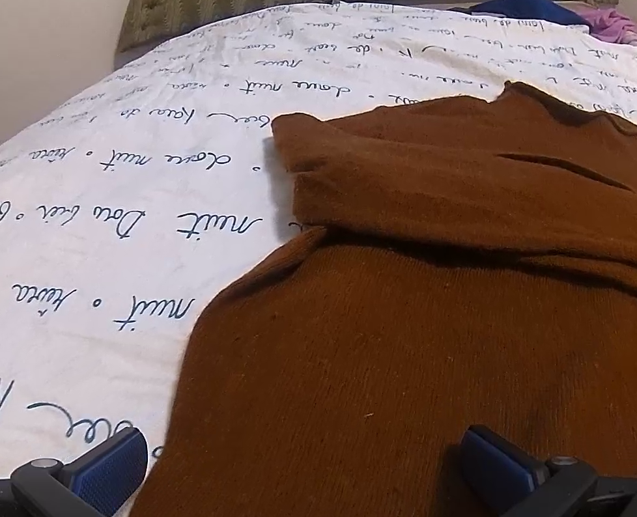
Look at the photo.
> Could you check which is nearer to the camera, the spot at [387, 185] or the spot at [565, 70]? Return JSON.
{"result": "spot at [387, 185]"}
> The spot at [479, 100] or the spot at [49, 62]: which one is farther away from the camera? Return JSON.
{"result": "spot at [49, 62]"}
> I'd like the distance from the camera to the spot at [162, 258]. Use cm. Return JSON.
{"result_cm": 24}
